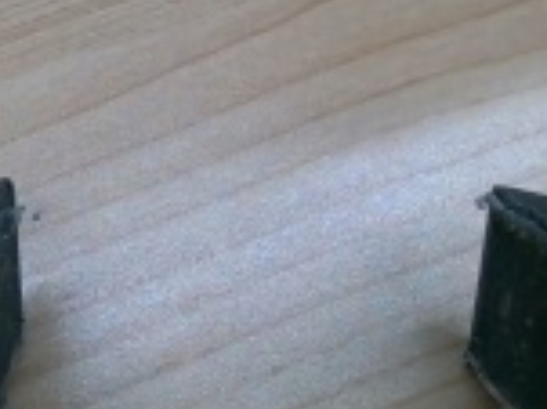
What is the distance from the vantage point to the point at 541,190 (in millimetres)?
127

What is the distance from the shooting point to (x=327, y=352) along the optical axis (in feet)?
0.361

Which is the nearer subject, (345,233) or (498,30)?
(345,233)

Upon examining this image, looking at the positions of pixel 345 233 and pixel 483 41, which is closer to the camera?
pixel 345 233

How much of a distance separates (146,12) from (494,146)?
0.062m

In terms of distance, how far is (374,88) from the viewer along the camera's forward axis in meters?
0.133

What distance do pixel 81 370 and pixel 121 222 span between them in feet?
0.076

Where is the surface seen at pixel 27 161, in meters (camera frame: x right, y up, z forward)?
(-0.038, 0.007, 0.119)

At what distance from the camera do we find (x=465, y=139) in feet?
0.426

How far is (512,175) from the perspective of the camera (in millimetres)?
127

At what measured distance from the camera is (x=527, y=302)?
0.284 ft

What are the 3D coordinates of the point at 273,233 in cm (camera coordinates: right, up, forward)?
(0.0, -0.4, 11.8)

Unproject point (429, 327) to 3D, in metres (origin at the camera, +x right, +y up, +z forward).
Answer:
(0.021, -0.017, 0.114)

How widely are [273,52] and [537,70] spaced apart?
4.4cm

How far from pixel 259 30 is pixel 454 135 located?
0.122 ft

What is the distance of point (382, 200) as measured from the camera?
12.3 cm

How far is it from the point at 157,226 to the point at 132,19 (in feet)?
0.133

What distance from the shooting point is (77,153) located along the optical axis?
12.0 centimetres

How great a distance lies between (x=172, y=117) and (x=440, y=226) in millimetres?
45

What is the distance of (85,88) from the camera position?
0.126m
